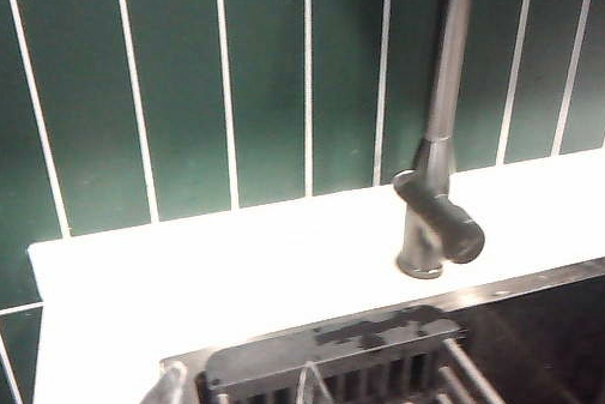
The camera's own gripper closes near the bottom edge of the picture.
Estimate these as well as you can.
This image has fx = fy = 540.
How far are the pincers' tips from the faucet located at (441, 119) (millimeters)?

401 mm

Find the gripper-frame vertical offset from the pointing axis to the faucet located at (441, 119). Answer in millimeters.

108 mm down

